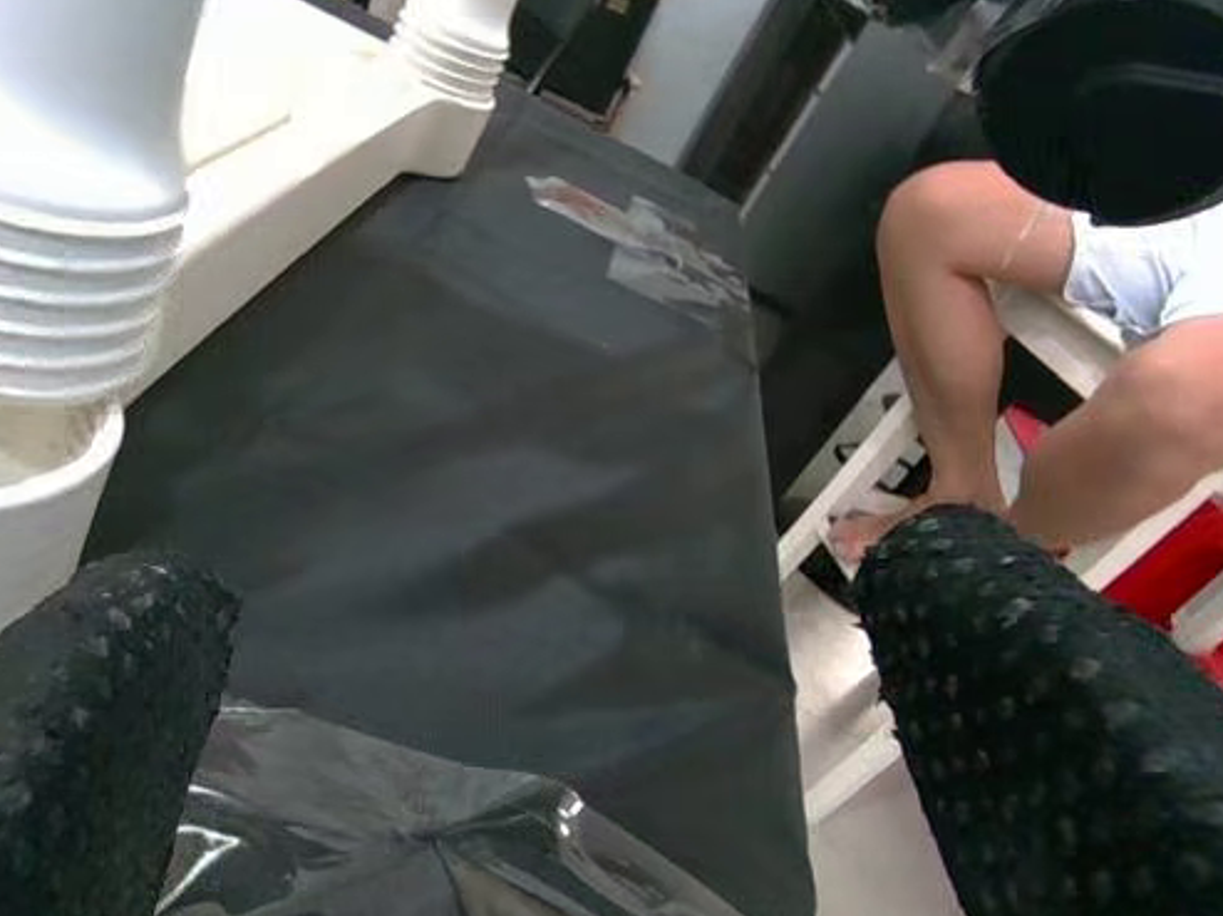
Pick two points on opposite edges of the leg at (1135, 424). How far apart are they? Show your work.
Actual size ≈ 11.9 cm
Edge pixels: (1109, 377), (1178, 498)
Apparent size = √((1178 − 1109)² + (498 − 377)²) = 139 px
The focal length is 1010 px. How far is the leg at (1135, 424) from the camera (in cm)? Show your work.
Depth = focal length × actual size ÷ apparent size = 1010 × 11.9 ÷ 139 = 86.5 cm
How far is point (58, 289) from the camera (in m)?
0.14
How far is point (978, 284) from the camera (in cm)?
104.4
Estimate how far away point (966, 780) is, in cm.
8.1
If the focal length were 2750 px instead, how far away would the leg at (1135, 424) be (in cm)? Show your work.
Depth = focal length × actual size ÷ apparent size = 2750 × 11.9 ÷ 139 = 235.4 cm
